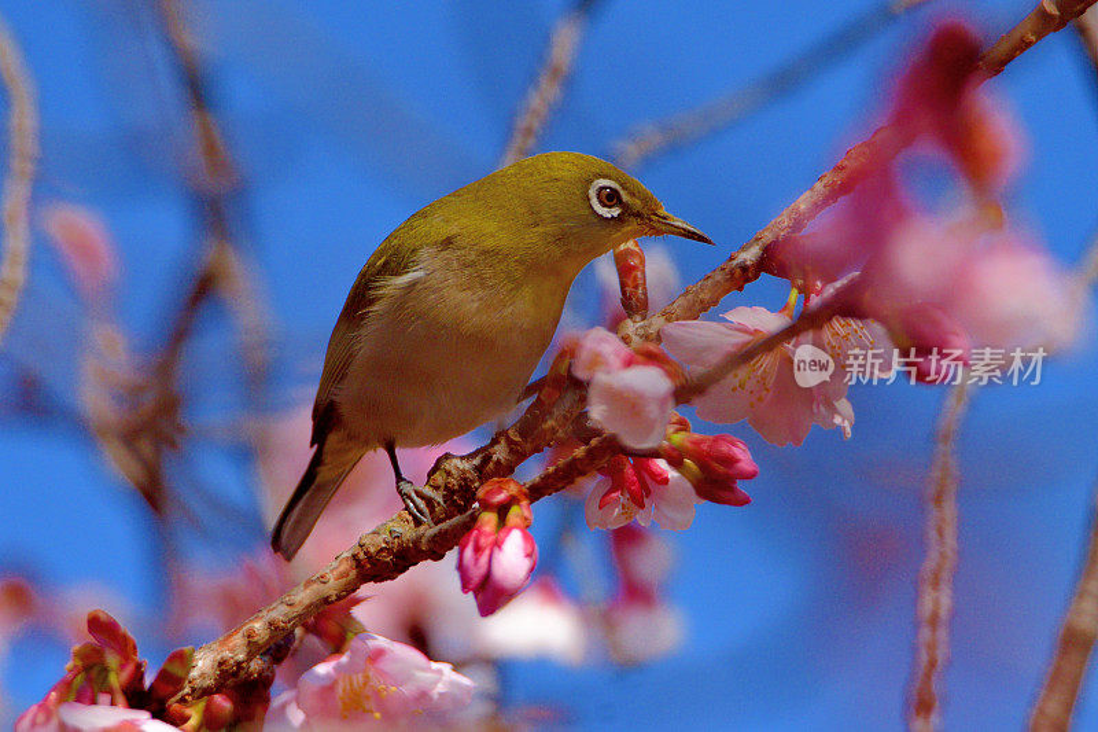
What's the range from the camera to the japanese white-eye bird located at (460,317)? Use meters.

Approximately 0.30 m.

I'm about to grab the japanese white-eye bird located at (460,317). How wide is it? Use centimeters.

Approximately 4 cm.

